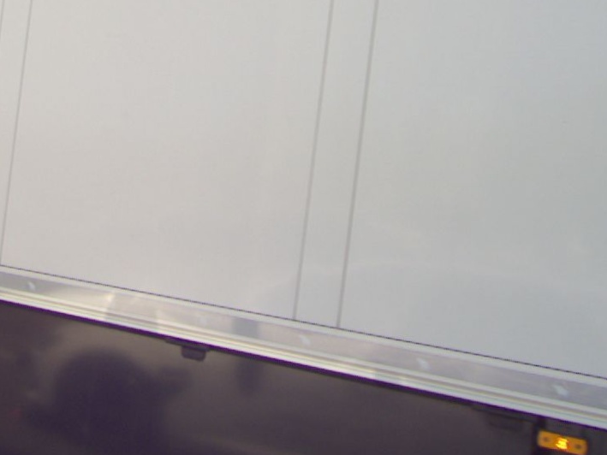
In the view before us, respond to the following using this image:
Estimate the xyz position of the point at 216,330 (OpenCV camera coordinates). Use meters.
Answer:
(-0.25, 0.28, 2.40)

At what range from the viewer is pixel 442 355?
2280mm

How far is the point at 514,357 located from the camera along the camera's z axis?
224 centimetres

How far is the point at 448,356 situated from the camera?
2274 millimetres

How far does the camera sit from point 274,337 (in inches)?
91.5

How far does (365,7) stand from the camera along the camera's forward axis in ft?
7.85

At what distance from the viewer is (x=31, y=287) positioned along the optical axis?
270 centimetres

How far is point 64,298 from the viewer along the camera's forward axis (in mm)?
2638

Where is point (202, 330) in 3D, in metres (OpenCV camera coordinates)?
(-0.29, 0.28, 2.43)

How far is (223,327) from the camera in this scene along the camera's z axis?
2386 millimetres

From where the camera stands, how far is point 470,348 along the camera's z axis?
7.47 feet

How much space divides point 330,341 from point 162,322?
528 mm

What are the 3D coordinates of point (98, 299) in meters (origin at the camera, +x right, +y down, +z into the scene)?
(-0.64, 0.22, 2.58)
